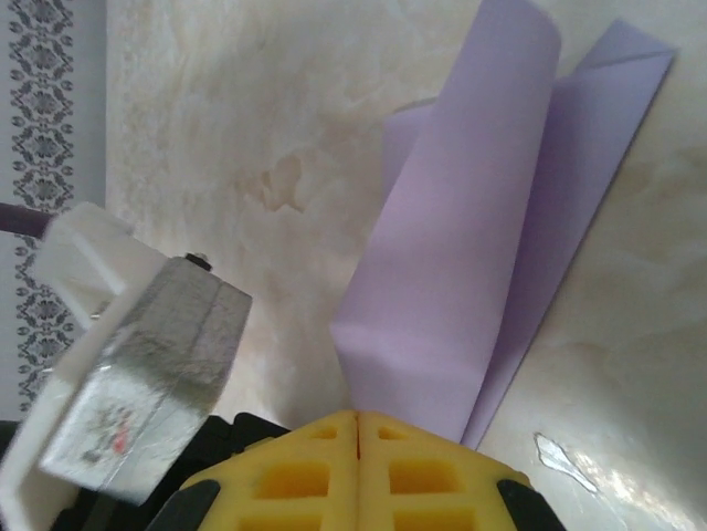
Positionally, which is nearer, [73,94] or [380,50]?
[380,50]

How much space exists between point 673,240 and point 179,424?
10.6 cm

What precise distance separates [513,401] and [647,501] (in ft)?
0.113

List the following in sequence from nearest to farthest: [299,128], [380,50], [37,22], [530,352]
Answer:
1. [530,352]
2. [380,50]
3. [299,128]
4. [37,22]

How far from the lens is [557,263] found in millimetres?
105

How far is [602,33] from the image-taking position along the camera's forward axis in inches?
3.76

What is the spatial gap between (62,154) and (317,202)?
603mm

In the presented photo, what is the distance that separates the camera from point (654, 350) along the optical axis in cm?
8.9

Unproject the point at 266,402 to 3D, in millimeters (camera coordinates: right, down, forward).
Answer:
(-46, 70, 230)

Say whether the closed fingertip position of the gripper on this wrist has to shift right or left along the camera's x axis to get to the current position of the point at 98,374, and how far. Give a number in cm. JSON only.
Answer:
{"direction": "left", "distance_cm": 4.9}

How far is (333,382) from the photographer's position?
18.1cm

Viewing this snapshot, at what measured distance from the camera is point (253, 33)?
9.14 inches

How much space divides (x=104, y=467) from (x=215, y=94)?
0.242 m

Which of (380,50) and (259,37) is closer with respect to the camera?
(380,50)

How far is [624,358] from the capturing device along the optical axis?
0.308 ft

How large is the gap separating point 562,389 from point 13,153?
2.382 ft

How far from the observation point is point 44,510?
0.357ft

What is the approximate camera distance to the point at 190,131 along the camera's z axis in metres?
0.316

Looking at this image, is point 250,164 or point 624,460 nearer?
point 624,460

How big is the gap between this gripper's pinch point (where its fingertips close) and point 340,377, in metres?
0.084

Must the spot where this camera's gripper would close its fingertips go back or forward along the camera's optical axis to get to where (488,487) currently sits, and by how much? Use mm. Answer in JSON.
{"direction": "back", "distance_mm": 31}

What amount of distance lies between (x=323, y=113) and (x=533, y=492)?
160 millimetres

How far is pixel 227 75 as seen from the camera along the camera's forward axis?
0.260 metres

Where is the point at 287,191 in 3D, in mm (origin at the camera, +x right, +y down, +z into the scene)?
(-31, -37, 207)

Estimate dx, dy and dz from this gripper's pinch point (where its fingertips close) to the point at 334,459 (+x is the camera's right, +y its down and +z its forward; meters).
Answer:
(-0.004, -0.005, -0.023)

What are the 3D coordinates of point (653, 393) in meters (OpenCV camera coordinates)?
(0.063, 0.026, 0.090)

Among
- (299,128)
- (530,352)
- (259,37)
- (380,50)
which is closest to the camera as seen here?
(530,352)
